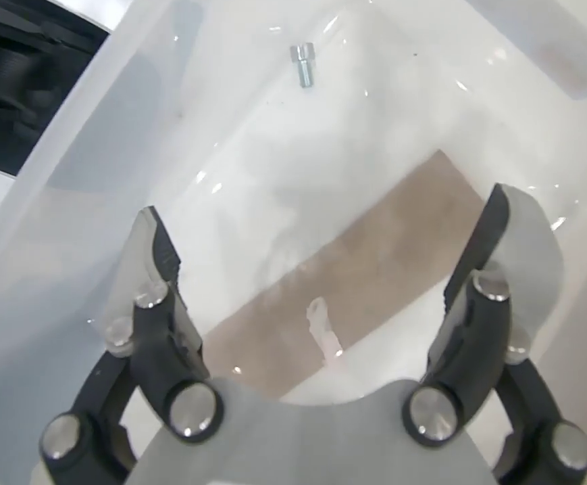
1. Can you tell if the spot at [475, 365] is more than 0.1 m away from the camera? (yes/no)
no
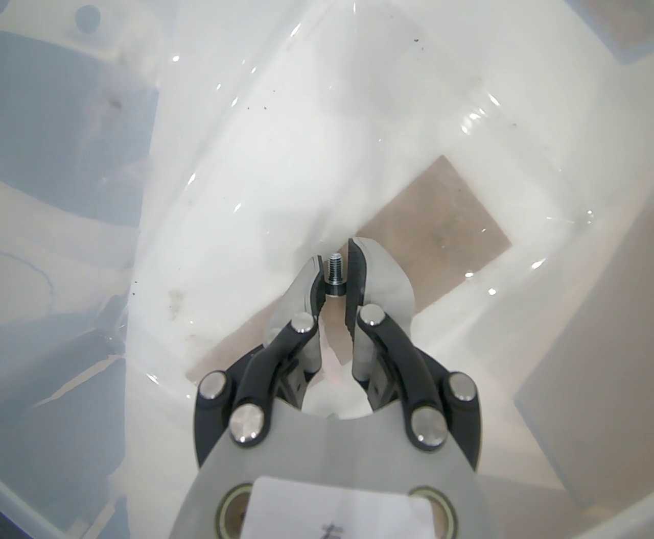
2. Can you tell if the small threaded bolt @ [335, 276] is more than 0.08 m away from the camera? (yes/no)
yes
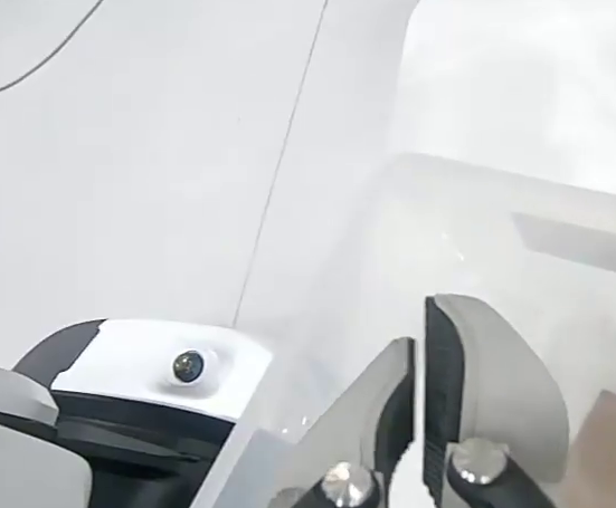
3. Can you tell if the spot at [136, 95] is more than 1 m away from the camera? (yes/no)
yes
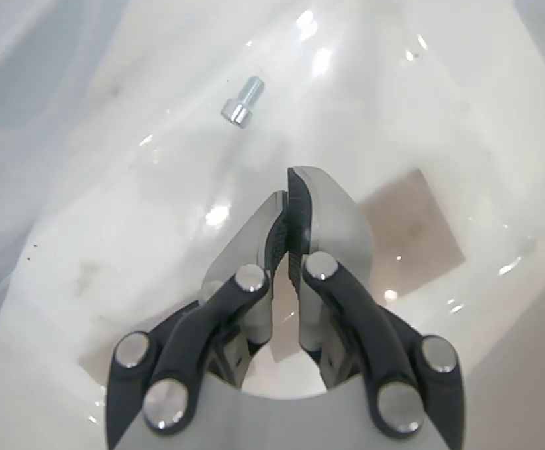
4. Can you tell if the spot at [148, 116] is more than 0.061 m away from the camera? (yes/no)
yes
